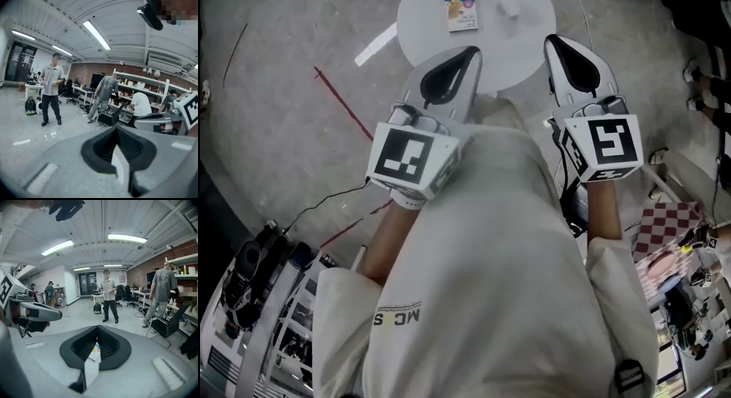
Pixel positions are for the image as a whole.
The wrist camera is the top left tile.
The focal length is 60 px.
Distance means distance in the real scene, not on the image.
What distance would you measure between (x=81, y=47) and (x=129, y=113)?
3.617 m

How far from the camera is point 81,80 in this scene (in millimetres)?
3926

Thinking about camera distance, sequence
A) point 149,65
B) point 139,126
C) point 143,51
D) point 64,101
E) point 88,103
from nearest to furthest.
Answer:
point 139,126 < point 143,51 < point 149,65 < point 64,101 < point 88,103

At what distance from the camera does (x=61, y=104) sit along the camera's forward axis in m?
2.486

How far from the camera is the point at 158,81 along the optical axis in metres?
1.305

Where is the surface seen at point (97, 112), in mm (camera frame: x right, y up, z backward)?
(-85, -573, -2588)

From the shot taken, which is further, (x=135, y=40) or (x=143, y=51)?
(x=143, y=51)

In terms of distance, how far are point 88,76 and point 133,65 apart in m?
2.497

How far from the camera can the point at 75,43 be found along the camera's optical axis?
7.320ft

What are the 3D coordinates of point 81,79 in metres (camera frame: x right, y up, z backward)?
(-1.151, 1.265, -3.933)

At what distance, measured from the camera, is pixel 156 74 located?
4.419 feet

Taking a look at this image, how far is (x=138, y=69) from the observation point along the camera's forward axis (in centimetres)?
210.8

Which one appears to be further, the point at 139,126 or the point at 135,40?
the point at 135,40

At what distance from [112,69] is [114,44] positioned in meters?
1.156

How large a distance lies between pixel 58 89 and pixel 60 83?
302 millimetres

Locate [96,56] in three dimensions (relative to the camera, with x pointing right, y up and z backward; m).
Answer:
(-0.216, 2.361, -3.078)

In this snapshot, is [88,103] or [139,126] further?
[88,103]

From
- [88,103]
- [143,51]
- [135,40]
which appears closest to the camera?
[135,40]

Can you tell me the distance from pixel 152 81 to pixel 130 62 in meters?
1.279

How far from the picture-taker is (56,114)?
1419 millimetres

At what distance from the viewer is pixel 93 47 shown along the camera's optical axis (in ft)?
7.027

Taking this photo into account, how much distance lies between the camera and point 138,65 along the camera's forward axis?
1997mm

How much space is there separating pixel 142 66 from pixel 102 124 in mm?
2710
